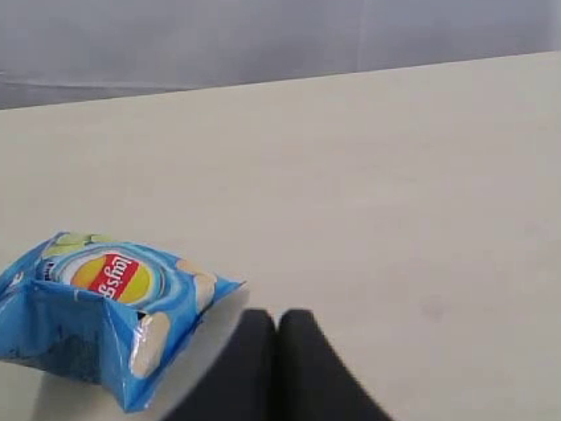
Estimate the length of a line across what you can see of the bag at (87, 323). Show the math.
Physical span ≈ 7.5 cm
Endpoints: (70, 377), (114, 243)
Apparent span = sqrt((114 - 70)^2 + (377 - 243)^2) = 141 px
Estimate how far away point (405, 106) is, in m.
0.584
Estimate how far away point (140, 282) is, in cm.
34.3
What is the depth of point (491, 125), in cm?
53.8
